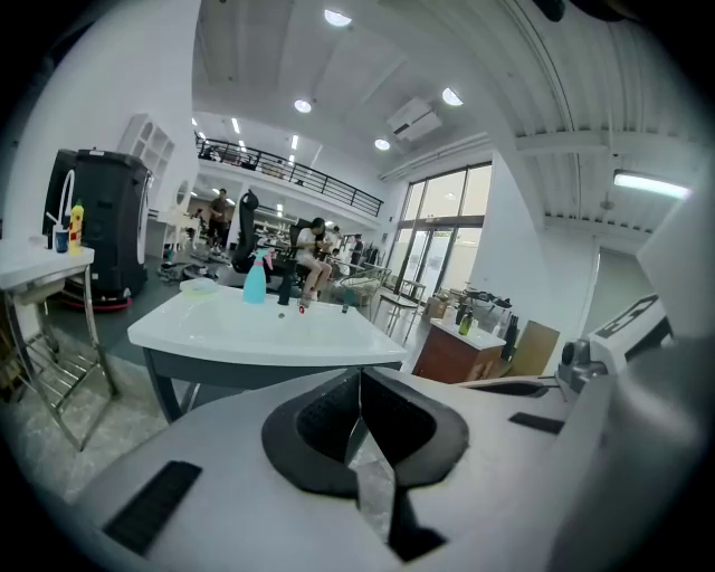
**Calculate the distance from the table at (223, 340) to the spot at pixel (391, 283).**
5816 millimetres

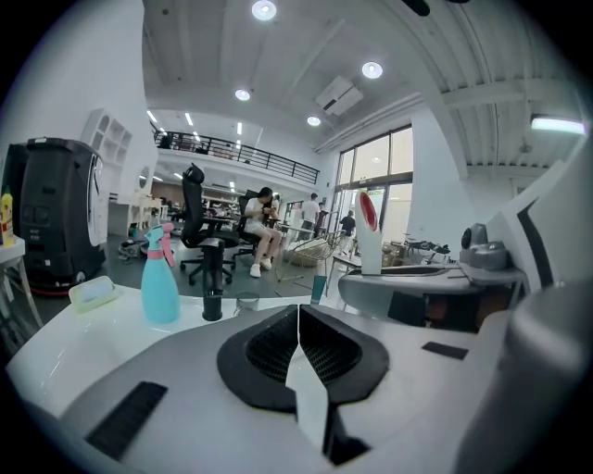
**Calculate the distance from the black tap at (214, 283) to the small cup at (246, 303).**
119 millimetres

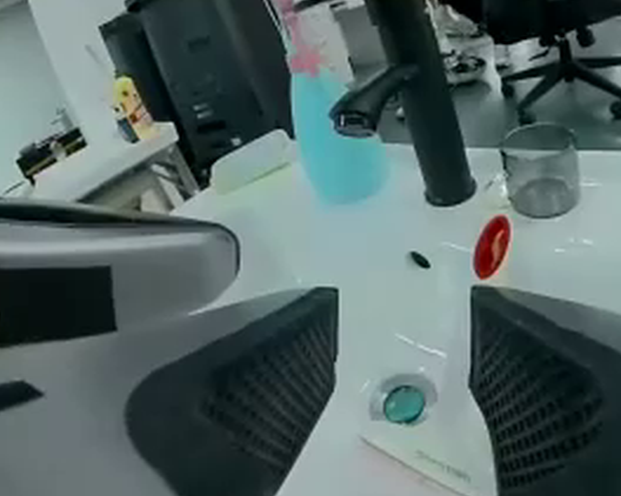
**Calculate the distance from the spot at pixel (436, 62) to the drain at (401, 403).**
212 millimetres

